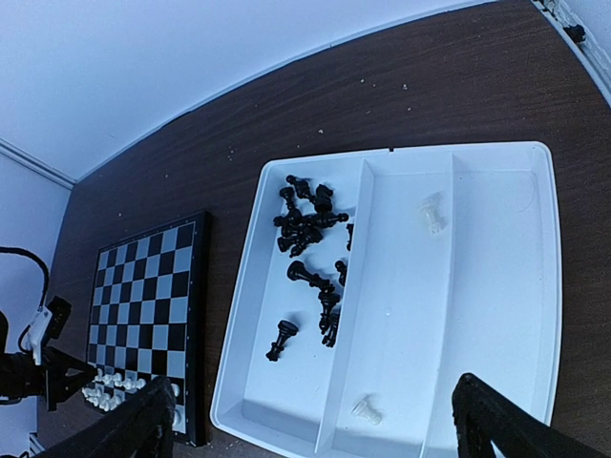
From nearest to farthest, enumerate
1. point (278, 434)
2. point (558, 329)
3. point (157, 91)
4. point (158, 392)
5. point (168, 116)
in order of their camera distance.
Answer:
1. point (158, 392)
2. point (558, 329)
3. point (278, 434)
4. point (157, 91)
5. point (168, 116)

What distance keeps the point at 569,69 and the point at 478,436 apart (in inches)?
14.77

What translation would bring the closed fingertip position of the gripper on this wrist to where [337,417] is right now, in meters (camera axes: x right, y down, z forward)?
(0.021, 0.108, 0.150)

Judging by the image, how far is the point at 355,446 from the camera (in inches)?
8.87

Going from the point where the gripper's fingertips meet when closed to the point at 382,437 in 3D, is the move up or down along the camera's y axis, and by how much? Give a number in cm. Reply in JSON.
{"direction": "down", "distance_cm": 11.6}

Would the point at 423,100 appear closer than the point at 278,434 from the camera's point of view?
No

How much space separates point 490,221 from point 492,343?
10.0cm

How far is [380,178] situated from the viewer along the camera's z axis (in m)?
0.306

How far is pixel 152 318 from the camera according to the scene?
0.370 metres

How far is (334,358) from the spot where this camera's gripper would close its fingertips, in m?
0.158

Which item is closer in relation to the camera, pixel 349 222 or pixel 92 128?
pixel 349 222

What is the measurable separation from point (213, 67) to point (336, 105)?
0.251 meters

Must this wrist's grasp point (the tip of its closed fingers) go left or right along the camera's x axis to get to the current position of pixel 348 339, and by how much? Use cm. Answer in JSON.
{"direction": "right", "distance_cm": 3.1}

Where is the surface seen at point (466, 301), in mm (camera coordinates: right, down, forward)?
(124, 59, 232)

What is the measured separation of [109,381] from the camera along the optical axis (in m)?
0.371

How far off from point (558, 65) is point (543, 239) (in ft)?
0.698

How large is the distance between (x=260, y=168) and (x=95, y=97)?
42.3 centimetres

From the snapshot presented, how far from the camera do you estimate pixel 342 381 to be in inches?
9.82

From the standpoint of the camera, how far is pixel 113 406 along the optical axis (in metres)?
0.351

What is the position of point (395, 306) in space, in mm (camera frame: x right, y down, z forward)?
(71, 67, 258)

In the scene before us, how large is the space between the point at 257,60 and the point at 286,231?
321 millimetres

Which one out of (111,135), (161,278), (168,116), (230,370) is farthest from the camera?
(111,135)

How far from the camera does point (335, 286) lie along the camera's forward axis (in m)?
0.288

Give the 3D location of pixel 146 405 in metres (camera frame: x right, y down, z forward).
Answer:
(-0.046, 0.050, 0.073)

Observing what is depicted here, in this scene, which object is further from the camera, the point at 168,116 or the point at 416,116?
the point at 168,116

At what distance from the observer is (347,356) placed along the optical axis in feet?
0.841

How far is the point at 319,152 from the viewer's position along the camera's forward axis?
1.180ft
